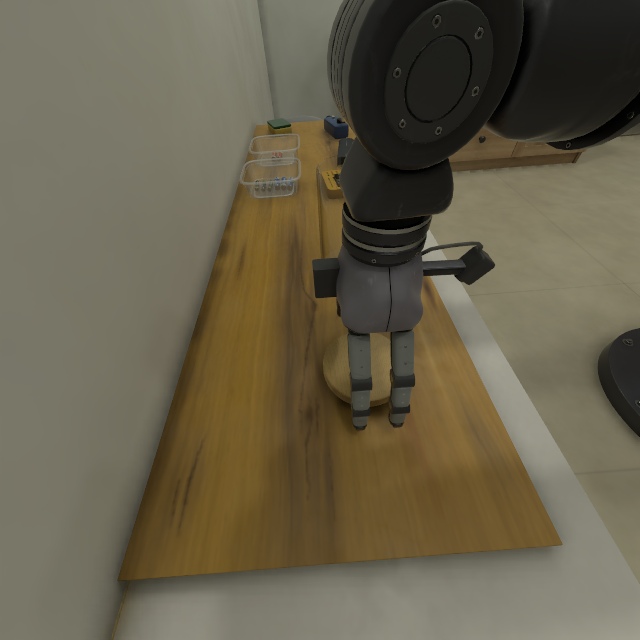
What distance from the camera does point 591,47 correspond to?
0.11 meters

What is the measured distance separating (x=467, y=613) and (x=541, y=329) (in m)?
0.95

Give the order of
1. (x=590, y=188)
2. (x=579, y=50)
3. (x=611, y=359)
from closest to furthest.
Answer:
1. (x=579, y=50)
2. (x=611, y=359)
3. (x=590, y=188)

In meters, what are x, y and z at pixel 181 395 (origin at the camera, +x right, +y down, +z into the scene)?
(-0.173, 0.094, 0.342)

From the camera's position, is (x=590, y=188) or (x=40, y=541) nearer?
(x=40, y=541)

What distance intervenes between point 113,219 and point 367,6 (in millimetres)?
272

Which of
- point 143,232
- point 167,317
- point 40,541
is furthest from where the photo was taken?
point 167,317

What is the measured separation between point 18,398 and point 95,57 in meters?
0.31

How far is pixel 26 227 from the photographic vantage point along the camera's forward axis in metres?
0.18

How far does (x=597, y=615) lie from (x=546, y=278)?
1153mm

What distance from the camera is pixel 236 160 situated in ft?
2.44

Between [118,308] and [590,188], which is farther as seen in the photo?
[590,188]

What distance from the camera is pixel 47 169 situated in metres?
0.20

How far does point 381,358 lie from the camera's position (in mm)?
334

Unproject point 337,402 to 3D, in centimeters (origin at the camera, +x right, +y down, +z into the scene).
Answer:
(2.1, 9.8, 32.6)

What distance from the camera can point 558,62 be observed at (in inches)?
4.25

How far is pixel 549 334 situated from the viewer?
35.49 inches

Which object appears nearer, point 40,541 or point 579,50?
point 579,50

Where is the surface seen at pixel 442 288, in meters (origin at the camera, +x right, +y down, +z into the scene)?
(0.210, -0.054, 0.469)

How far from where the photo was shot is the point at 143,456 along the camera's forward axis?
280 millimetres

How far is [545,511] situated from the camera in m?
0.25

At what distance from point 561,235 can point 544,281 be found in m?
0.38

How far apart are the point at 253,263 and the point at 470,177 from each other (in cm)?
174.7
